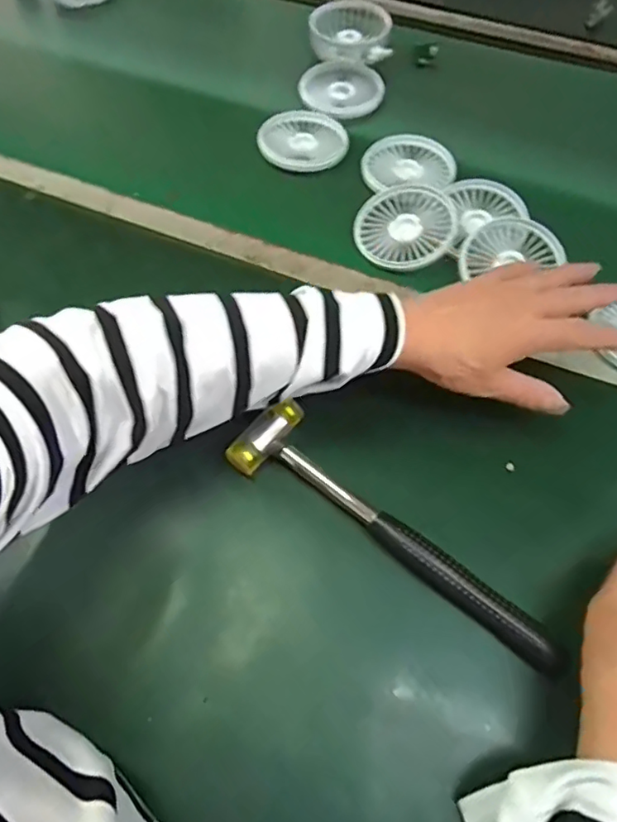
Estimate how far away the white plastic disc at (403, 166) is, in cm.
54.2
